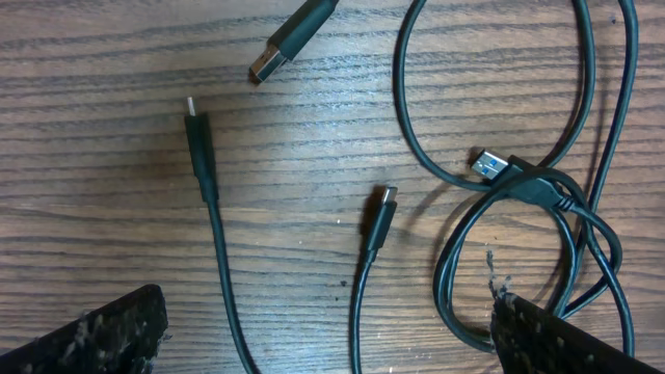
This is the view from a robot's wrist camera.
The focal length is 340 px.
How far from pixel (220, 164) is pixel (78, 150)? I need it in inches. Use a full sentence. The actual distance between pixel (78, 150) and pixel (220, 164) is close to 2.0 inches.
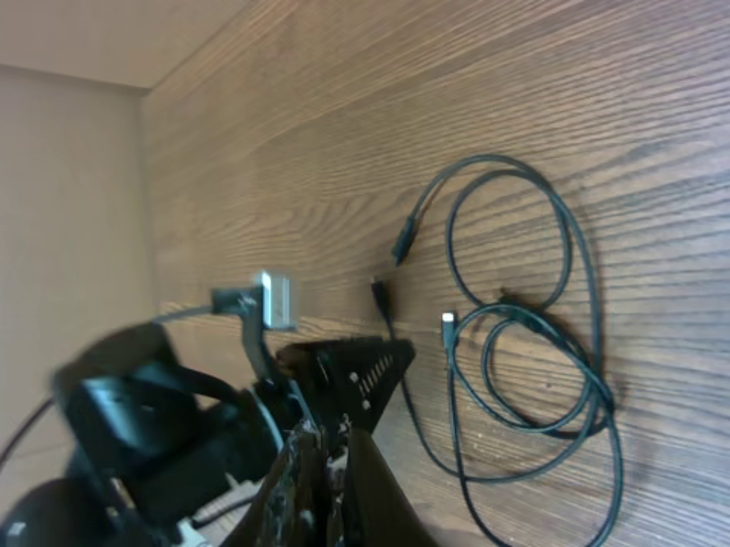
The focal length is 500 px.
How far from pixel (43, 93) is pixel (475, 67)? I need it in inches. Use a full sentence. The actual distance between pixel (475, 67) and pixel (43, 93) is close to 29.4 inches.
